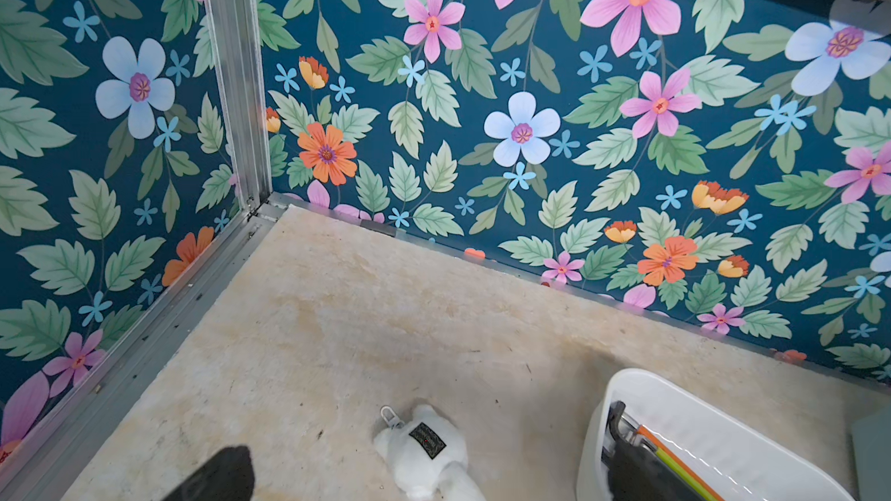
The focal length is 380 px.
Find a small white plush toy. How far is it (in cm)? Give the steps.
Position in the image: (424, 449)
Edge pixels: (398, 485), (466, 446)
Apparent span = sqrt((466 - 398)**2 + (485 - 446)**2) = 78 px
Real span ~ 6.4 cm
Depth = focal length * real span / apparent span = 380 * 6.4 / 78 = 31.2 cm
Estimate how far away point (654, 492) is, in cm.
7.8
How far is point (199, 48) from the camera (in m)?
0.427
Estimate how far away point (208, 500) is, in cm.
7.4
